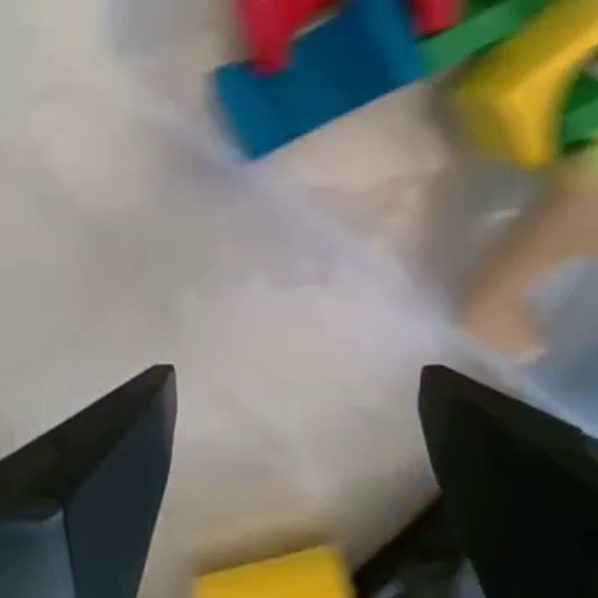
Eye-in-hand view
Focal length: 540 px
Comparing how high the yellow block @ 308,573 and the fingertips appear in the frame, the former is lower.
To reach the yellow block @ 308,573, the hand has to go right.
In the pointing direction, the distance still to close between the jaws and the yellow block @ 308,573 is 3 in.
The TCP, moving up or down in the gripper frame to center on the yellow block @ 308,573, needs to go 5 in down.
